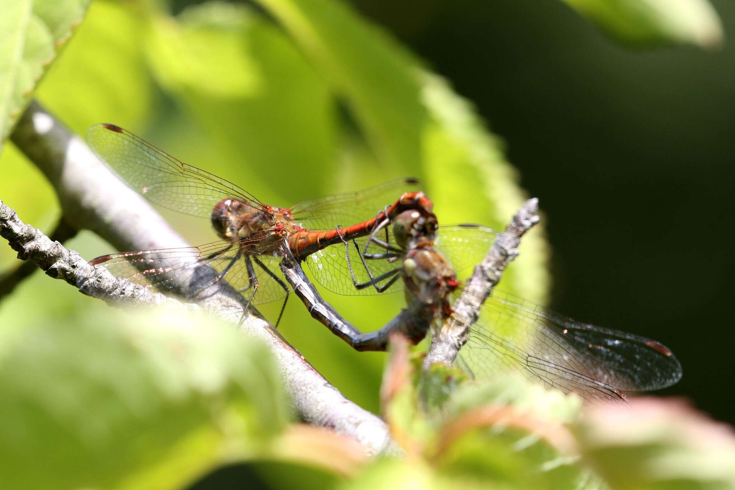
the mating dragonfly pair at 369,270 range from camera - 121 millimetres
